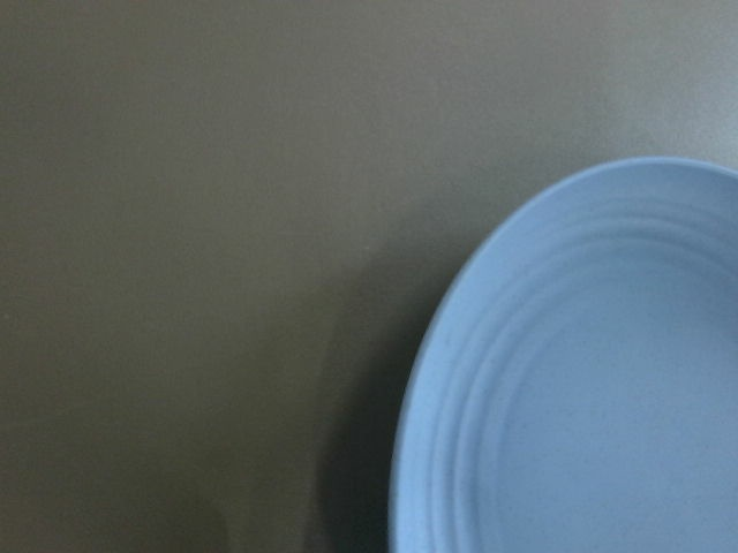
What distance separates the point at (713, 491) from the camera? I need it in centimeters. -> approx. 19.3 centimeters
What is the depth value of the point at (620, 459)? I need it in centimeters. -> approx. 18.4 centimeters
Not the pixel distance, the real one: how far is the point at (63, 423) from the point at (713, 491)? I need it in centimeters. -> approx. 21.4 centimeters
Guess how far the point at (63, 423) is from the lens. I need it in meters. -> approx. 0.140 meters
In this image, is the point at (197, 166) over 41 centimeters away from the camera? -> no
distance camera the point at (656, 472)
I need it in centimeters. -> approx. 18.7 centimeters
